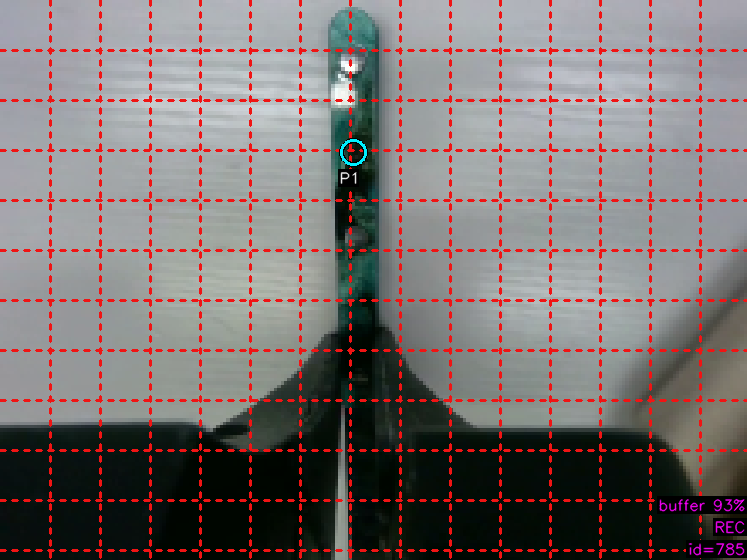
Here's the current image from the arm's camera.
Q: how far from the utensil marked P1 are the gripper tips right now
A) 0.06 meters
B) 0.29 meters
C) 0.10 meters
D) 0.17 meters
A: A)
